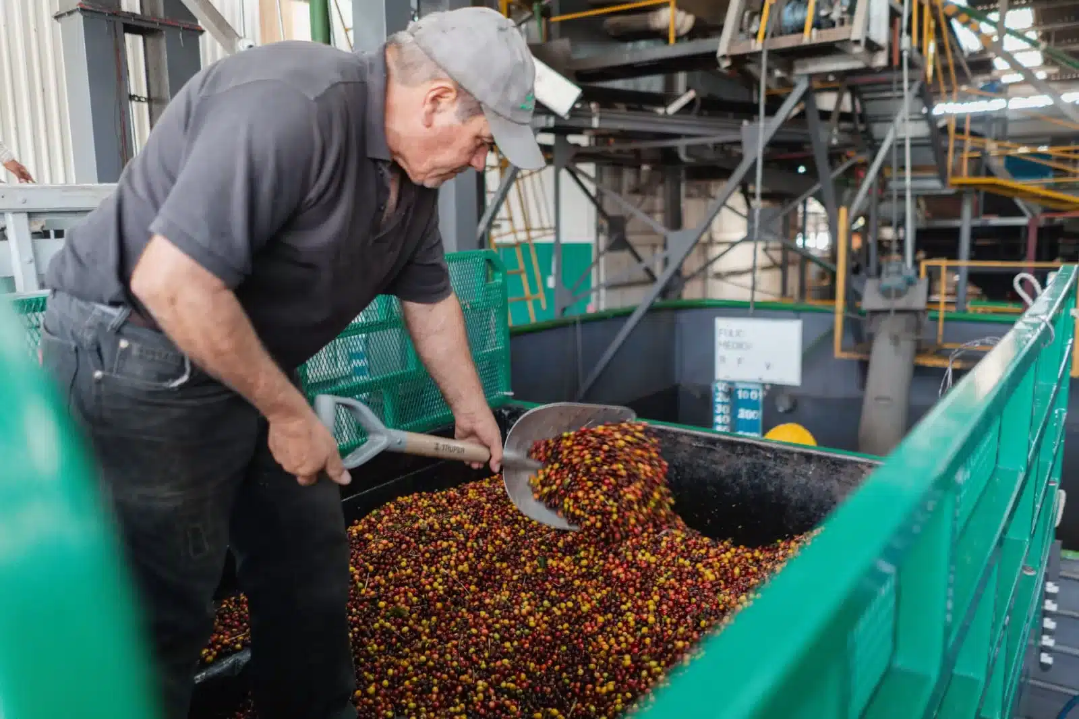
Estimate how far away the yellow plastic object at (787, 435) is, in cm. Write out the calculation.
Edges: (764, 434), (816, 442)
True size ≈ 30.5 cm
Size in the image = √((816 − 764)² + (442 − 434)²) = 53 px
Focal length ≈ 800 px
Distance from the camera = focal length × true size / size in the image = 800 × 30.5 / 53 = 460.4 cm
